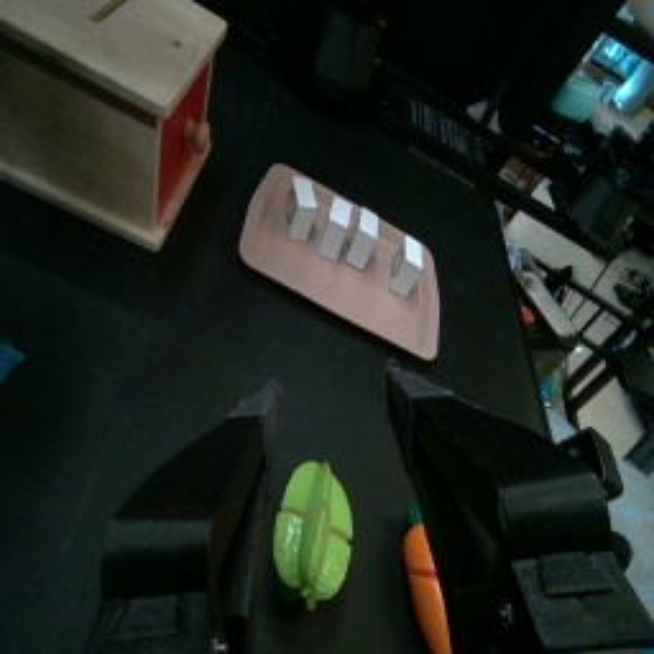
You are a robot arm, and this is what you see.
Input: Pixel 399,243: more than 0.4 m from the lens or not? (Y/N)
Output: Y
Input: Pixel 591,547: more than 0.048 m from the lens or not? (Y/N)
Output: Y
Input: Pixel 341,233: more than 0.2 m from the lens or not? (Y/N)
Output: Y
